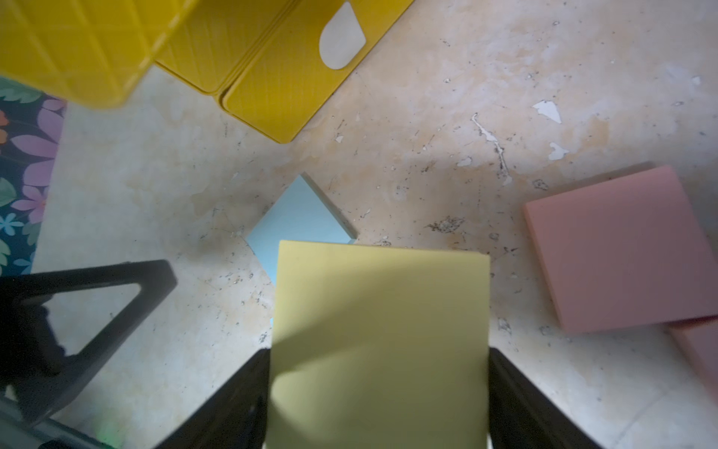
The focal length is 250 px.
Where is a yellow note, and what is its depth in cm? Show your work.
Position in the image: (380, 368)
Edge pixels: (272, 344), (487, 356)
Size in pixels = √((487 − 272)² + (356 − 344)²) = 215 px
Physical size ≈ 6.8 cm
Distance from the camera = focal length × physical size ÷ size in pixels = 250 × 6.8 ÷ 215 = 7.9 cm
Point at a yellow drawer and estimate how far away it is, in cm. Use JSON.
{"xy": [285, 85], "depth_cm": 19.1}
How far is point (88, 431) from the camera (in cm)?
27.9
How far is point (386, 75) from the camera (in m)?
0.217
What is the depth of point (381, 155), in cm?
20.8
